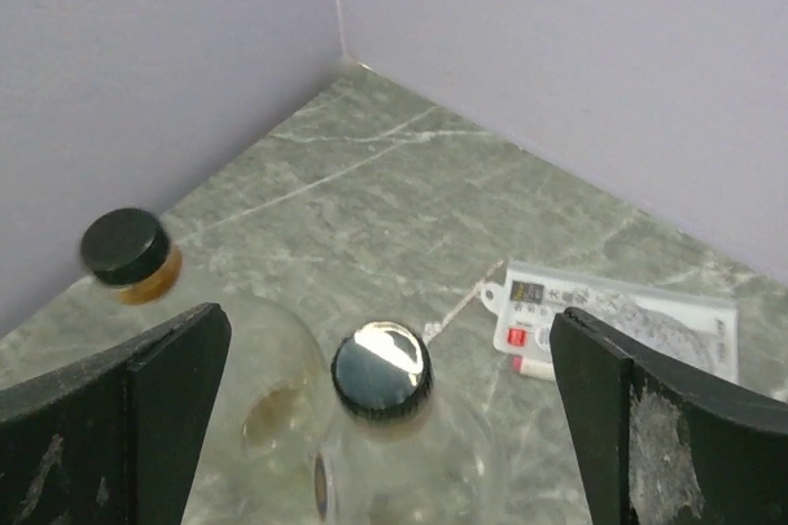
Question: Held up as a printed transparency and seen from its printed side, which side of the black cap at <126, 246> would the silver cap at <382, 371> be on, right or left?
Answer: right

Question: Which side should I shove the black cap at <126, 246> from, right or left, so it slides out of the frame across the closer side edge?
Answer: right

